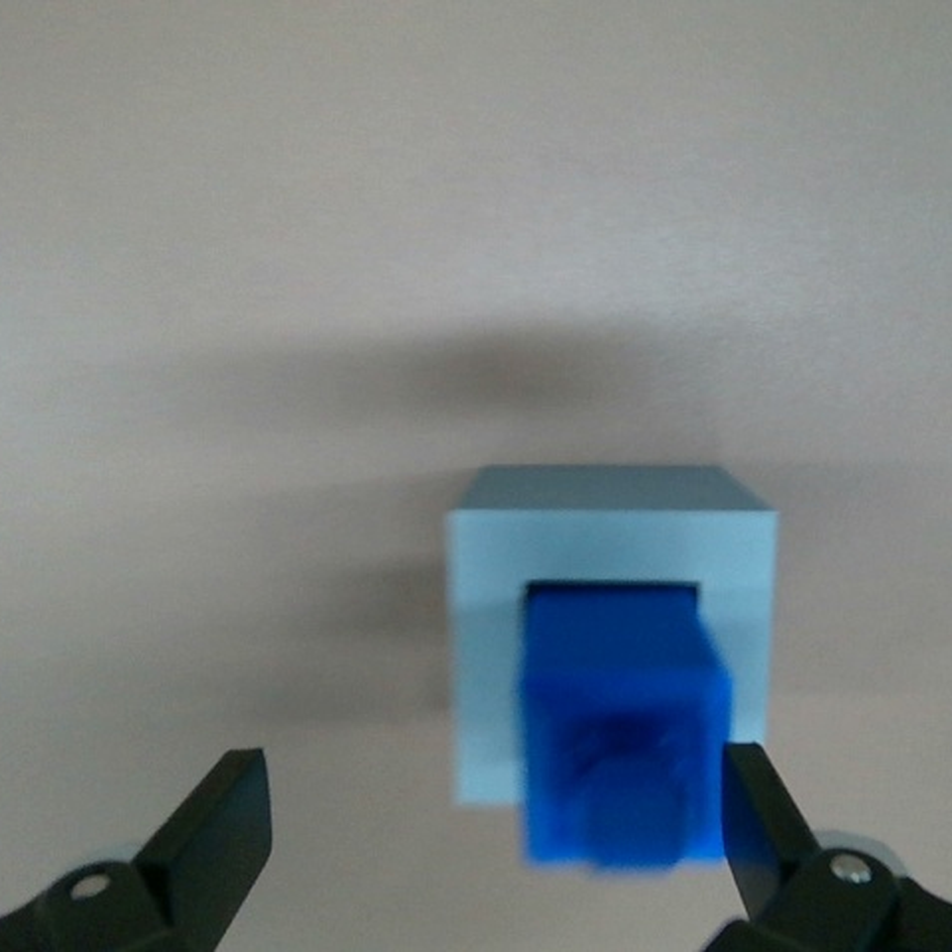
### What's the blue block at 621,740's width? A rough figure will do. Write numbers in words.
five centimetres

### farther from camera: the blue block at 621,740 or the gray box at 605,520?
the gray box

